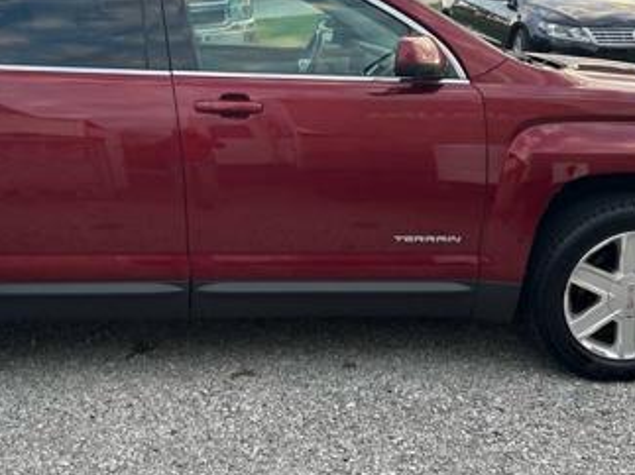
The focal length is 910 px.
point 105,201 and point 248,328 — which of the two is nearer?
point 105,201

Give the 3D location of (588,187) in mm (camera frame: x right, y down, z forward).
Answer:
(1063, -201, 3751)

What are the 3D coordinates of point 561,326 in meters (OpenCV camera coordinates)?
(0.95, 0.35, 3.74)

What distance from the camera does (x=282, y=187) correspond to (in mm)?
3486

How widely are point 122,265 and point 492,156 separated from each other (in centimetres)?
148

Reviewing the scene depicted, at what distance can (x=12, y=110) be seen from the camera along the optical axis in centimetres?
329

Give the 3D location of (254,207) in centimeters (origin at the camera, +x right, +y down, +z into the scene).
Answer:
(-24, -12, 350)

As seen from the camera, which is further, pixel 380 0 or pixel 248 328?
pixel 248 328

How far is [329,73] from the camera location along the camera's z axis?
3520mm

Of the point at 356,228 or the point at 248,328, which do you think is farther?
the point at 248,328

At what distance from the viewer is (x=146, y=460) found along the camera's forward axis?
10.4 feet

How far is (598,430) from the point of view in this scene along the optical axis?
136 inches

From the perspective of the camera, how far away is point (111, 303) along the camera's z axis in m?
3.55

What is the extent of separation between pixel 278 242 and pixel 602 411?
4.51ft

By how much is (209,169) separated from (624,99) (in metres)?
1.62

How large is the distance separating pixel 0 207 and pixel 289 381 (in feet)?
4.44

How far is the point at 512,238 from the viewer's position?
366cm

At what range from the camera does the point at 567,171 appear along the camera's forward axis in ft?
11.8

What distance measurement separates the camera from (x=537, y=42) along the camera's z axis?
34.7 ft

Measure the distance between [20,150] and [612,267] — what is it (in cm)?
235

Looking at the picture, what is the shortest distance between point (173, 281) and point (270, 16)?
111 cm
